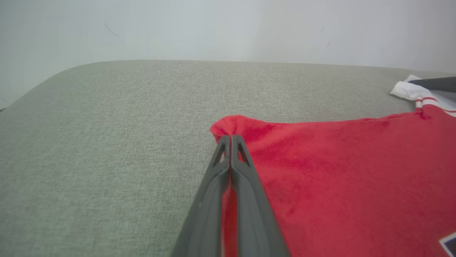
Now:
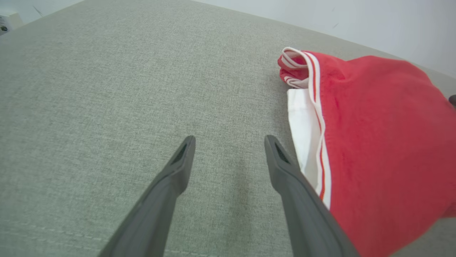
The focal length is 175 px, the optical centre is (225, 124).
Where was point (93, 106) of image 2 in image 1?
out of view
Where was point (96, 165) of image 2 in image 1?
out of view
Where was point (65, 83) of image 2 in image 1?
out of view
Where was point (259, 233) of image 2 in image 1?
out of view
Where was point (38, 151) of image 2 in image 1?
out of view
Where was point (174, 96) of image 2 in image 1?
out of view
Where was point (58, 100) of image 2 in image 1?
out of view
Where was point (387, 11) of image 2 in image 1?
[383, 20]
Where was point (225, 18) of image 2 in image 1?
[204, 94]
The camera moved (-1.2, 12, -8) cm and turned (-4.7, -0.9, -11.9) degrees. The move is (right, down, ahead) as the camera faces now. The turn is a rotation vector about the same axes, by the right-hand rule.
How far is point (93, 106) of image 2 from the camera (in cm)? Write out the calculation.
Match in image 1: out of view, so can't triangulate
Estimated depth ≈ 14.0 cm
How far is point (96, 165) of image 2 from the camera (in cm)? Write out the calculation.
Match in image 1: out of view, so can't triangulate
Estimated depth ≈ 11.9 cm
